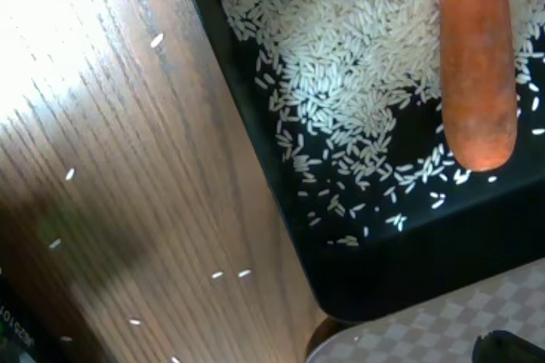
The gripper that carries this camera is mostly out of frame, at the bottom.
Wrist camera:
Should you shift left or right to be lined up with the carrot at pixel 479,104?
My answer: right.

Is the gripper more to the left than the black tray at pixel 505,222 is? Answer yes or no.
yes

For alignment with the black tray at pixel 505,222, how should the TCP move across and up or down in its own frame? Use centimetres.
The gripper should go 13.2 centimetres to the right and 5.1 centimetres down.

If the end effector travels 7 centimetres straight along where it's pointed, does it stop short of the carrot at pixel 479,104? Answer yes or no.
yes

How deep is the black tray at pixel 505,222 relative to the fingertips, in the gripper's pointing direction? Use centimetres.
That'd be 14.2 centimetres.

